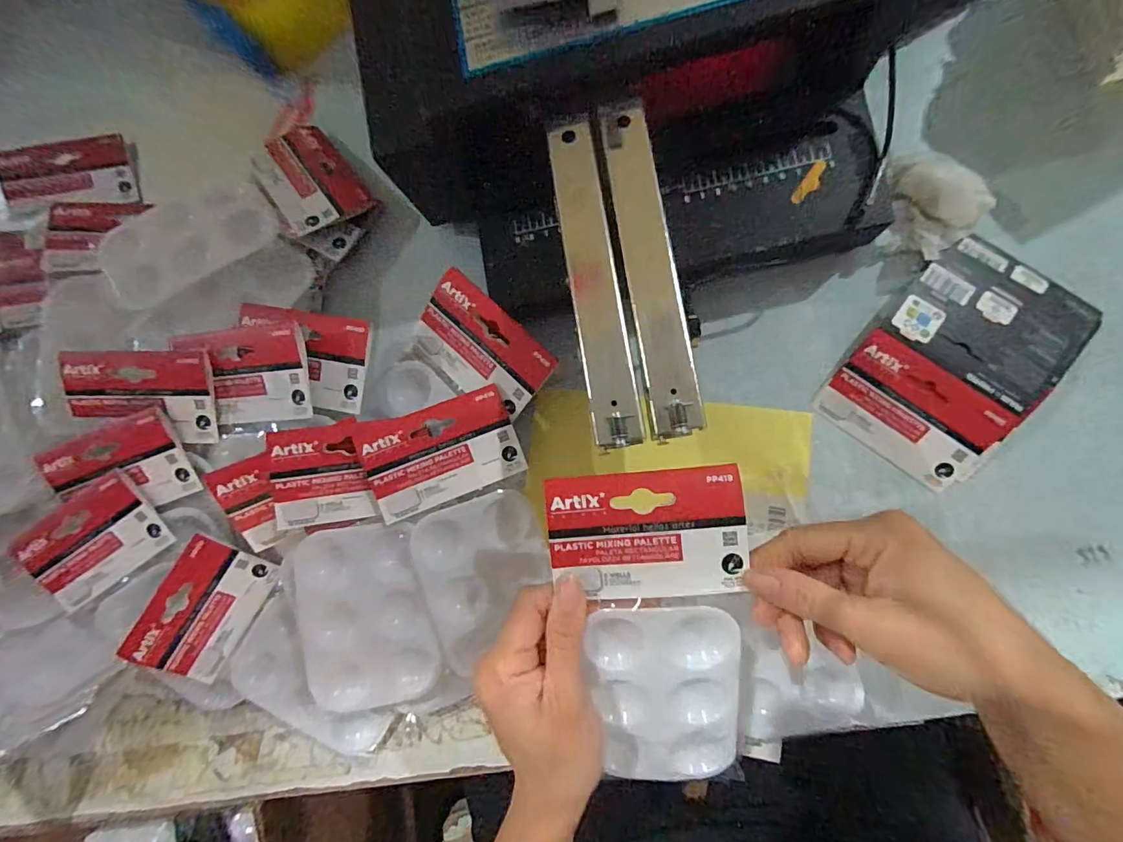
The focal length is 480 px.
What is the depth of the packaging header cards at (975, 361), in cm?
31.5
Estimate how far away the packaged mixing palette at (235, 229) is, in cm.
35.0
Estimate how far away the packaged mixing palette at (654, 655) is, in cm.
25.8
